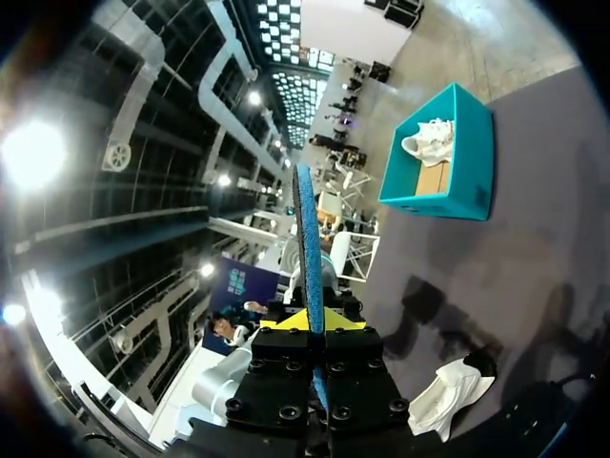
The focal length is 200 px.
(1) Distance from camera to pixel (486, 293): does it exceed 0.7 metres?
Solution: No.
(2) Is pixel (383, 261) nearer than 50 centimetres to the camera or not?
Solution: No.
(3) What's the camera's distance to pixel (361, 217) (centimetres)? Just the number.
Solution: 365.5
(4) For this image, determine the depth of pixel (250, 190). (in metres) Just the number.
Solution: 7.114
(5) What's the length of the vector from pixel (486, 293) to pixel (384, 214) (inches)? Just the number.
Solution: 104.1
